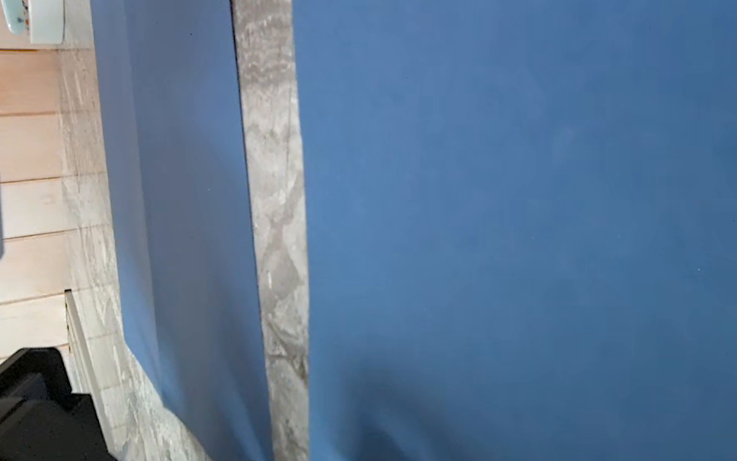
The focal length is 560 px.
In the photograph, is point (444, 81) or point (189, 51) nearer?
point (444, 81)

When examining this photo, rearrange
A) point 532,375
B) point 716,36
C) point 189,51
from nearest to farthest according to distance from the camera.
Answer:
point 716,36 < point 532,375 < point 189,51

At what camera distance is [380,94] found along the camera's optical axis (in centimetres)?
8.3

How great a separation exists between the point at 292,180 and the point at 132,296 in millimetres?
205

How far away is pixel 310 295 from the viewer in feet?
0.372

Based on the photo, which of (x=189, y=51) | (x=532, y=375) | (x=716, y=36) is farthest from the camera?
(x=189, y=51)

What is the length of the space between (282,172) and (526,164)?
64 mm

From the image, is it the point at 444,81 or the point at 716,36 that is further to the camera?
the point at 444,81

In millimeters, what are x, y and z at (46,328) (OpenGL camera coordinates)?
(-389, -109, -643)

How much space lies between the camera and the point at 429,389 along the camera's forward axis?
85 millimetres

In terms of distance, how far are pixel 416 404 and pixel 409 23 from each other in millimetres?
52

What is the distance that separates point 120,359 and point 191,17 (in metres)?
0.255

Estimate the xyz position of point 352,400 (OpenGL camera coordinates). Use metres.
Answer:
(-0.004, -0.029, -0.104)

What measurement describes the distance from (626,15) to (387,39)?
3.4 cm

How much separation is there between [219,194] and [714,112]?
0.123 m

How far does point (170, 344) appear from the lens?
0.221 metres

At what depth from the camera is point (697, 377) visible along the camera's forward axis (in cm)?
5.4

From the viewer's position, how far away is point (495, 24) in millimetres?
63

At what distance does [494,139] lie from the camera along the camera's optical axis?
0.218 ft

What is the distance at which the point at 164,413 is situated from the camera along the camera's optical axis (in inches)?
9.74

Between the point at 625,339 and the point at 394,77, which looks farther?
the point at 394,77

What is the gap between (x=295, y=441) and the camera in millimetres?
129

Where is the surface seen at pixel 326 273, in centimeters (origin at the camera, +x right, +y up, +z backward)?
(-0.9, -0.7, -10.7)
